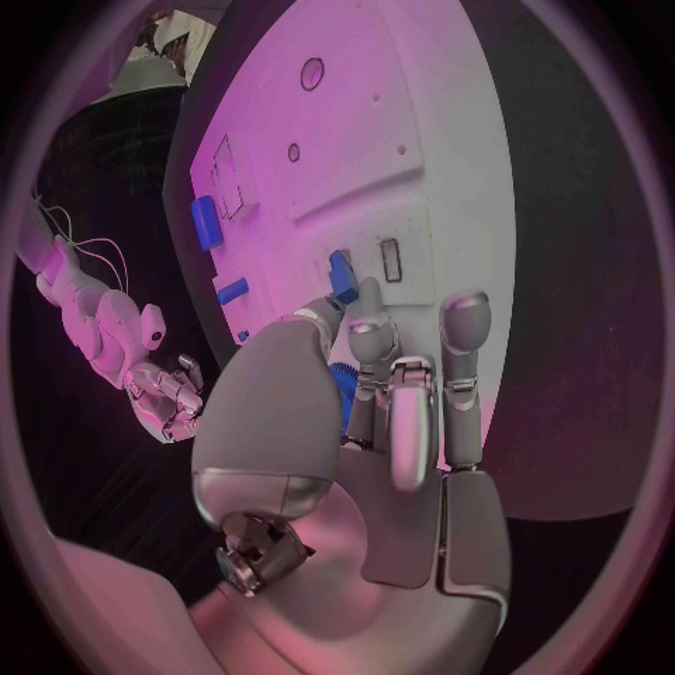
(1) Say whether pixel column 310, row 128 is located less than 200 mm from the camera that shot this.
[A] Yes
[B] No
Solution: [A] Yes
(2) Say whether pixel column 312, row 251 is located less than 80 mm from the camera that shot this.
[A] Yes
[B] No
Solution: [B] No
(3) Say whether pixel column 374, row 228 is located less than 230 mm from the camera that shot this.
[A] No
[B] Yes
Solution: [B] Yes
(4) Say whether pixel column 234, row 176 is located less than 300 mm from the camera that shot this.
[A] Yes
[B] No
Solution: [A] Yes
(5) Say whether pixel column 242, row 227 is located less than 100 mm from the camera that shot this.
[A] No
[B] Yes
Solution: [A] No
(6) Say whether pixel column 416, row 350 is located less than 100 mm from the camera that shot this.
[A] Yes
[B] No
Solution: [B] No
